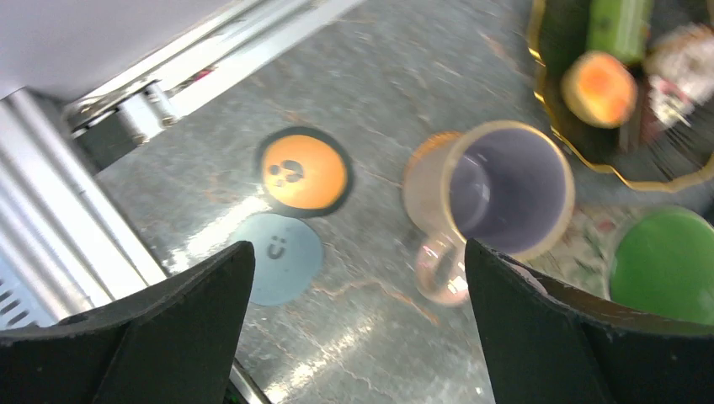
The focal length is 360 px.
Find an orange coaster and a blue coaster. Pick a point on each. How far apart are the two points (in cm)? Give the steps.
Orange coaster: pixel (304, 171), depth ≈ 33.0 cm
Blue coaster: pixel (278, 257), depth ≈ 32.8 cm
Offset in the image plane ≈ 8.1 cm
Depth offset = 33.0 - 32.8 = 0.2 cm
Distance = sqrt(offset in the image plane^2 + depth offset^2) = sqrt(8.1^2 + 0.2^2) = 8.1 cm
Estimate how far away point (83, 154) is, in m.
0.313
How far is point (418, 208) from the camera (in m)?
0.289
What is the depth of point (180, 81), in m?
0.334
